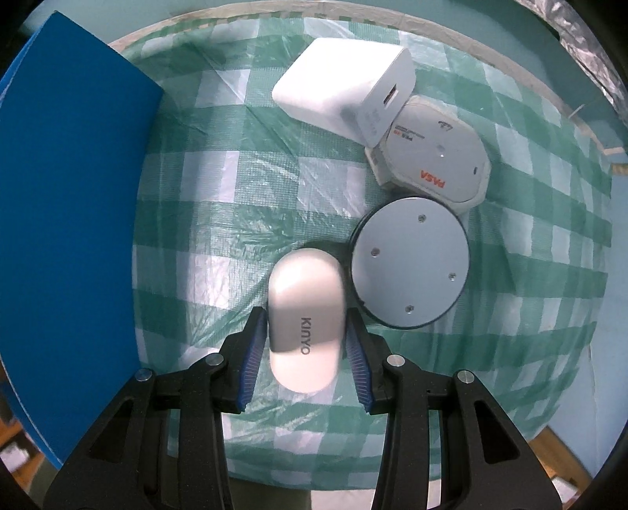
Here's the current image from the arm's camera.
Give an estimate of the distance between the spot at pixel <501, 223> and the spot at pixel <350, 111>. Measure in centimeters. 12.1 cm
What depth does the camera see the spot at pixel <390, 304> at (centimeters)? 9.8 cm
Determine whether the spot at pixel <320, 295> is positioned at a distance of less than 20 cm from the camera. Yes
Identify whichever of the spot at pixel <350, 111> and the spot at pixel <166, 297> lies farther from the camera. The spot at pixel <166, 297>
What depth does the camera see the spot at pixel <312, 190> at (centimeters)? 12.3 cm
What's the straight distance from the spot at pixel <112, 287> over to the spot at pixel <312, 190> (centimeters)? 13.4 cm
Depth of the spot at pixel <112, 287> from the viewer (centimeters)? 11.4 cm
